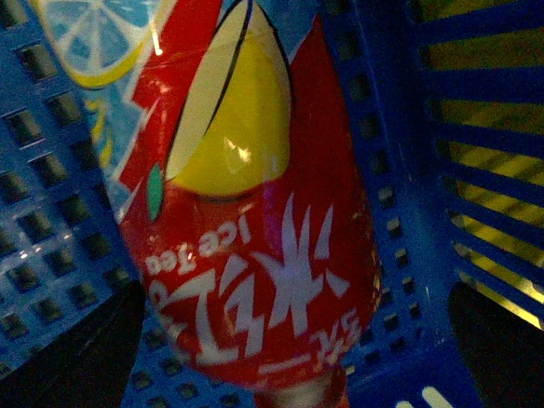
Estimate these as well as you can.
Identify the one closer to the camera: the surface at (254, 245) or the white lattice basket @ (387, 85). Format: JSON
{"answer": null}
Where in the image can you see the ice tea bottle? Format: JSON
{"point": [254, 264]}
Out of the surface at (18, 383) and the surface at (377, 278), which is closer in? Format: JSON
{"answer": "surface at (18, 383)"}
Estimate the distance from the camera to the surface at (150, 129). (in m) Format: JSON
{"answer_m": 0.066}
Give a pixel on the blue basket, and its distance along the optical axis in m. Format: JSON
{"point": [30, 225], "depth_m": 0.118}
